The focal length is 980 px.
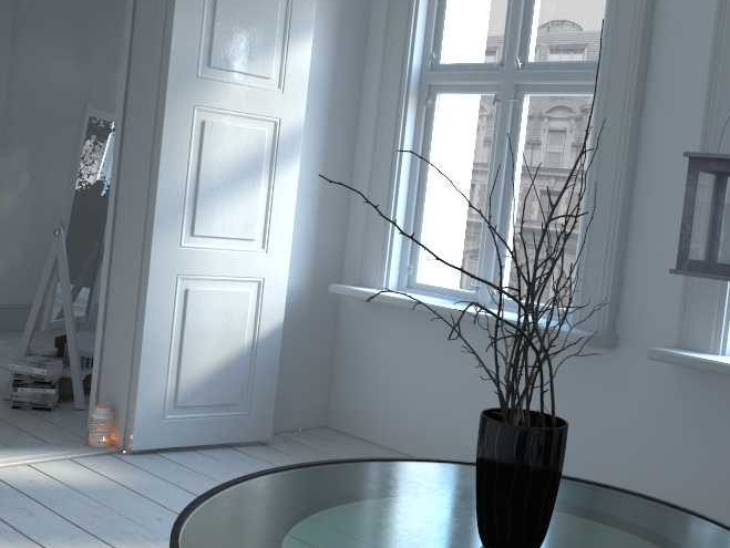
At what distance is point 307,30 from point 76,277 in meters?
1.81

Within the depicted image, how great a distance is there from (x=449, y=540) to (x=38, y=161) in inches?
225

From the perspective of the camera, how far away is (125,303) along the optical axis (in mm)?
4270

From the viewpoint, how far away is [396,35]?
467 centimetres

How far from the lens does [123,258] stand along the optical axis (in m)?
4.29

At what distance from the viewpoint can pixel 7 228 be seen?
6922mm

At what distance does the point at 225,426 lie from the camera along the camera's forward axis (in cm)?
444

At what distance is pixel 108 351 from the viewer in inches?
172

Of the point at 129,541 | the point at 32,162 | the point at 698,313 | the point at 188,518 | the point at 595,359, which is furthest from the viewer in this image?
the point at 32,162

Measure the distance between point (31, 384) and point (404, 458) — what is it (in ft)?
9.12

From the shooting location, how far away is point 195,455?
4.30 m

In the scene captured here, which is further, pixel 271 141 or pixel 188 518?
pixel 271 141

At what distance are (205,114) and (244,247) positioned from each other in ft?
1.99

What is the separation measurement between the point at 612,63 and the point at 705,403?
137 centimetres

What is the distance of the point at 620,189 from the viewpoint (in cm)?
377

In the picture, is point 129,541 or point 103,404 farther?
point 103,404

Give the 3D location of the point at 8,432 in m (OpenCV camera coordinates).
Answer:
(-1.54, 0.69, 4.40)

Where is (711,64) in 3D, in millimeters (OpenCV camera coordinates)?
(1270, -768, 3506)

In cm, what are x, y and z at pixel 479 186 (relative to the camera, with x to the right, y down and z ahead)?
(52, -40, 447)

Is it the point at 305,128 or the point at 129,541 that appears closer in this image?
the point at 129,541

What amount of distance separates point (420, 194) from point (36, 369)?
2006 mm

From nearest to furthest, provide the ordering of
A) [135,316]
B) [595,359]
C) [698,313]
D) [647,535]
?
[647,535] → [698,313] → [595,359] → [135,316]

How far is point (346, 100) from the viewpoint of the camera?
15.9 feet
